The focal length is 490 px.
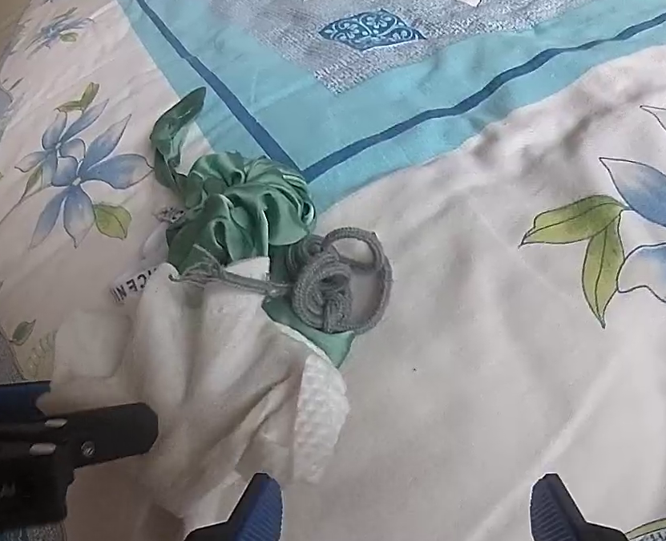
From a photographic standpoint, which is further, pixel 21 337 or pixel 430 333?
pixel 21 337

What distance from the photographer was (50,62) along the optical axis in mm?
560

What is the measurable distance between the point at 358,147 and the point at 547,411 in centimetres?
18.3

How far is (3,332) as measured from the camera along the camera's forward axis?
0.305 meters

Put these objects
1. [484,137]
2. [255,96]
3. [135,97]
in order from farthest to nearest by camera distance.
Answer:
[135,97]
[255,96]
[484,137]

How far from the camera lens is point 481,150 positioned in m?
0.267

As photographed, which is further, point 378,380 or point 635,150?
point 635,150

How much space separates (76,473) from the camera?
219 millimetres

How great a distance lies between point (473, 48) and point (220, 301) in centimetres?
27.6

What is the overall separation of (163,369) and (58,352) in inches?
2.39

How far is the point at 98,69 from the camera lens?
0.490m

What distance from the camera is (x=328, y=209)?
0.849 ft

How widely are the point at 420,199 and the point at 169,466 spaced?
170 mm

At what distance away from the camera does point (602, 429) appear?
0.163 metres

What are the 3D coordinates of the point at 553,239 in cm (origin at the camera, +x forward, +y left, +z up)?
(20.8, -9.8, 1.7)

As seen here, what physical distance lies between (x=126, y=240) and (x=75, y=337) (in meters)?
0.108

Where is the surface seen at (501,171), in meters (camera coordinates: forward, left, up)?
(0.250, -0.088, 0.055)

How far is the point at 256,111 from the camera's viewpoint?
0.331 m

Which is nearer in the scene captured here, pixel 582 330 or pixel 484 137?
pixel 582 330

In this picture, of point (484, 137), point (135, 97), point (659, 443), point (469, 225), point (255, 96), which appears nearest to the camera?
point (659, 443)

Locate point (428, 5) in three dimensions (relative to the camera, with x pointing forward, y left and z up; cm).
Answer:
(39.9, -7.6, 24.6)

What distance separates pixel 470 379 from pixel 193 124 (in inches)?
10.68

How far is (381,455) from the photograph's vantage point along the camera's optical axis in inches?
6.83
